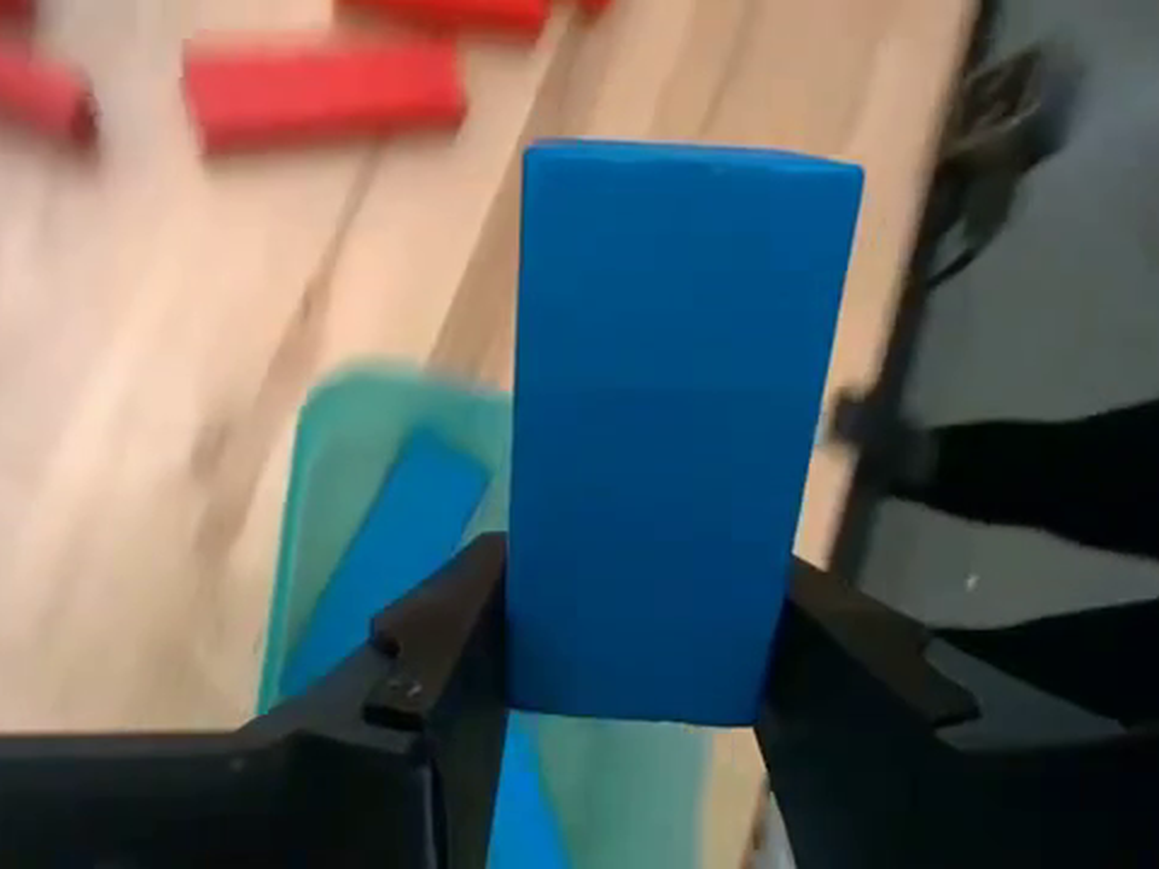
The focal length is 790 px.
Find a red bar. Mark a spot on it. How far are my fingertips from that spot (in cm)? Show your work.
Where the fingertips would meet: at (617, 579), depth ≈ 11.0 cm
Red bar: at (288, 95), depth ≈ 25.3 cm
Forward = object depth − fingertip depth = 25.3 − 11.0 = 14.3 cm
Right of the fingertips ≈ -9.3 cm
Down from the fingertips ≈ -13.2 cm
Straight-line distance = √(forward² + right² + down²) = √(14.3² + (-9.3)² + (-13.2)²) = 21.6 cm
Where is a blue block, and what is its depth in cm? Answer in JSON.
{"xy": [686, 240], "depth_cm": 7.2}
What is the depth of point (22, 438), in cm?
23.1
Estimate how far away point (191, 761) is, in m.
0.03
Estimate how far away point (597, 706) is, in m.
0.09
